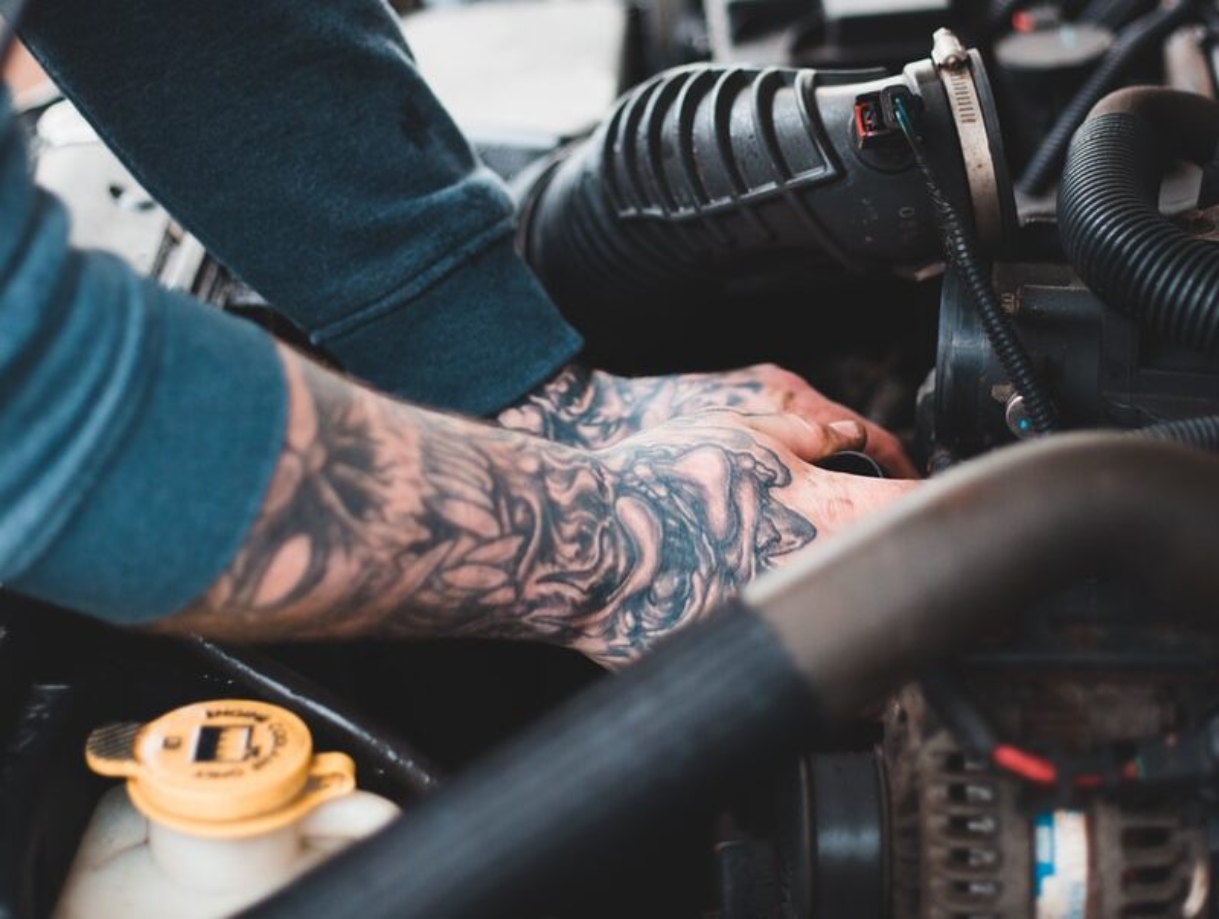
Of the ribbed cuff @ 174,474 and the corrugated black hose @ 983,290, the one with the larger depth is the corrugated black hose.
The real width of the corrugated black hose @ 983,290 is roughly one centimetre.
The estimate for the length of the metal hose clamp @ 969,133 is nine centimetres.
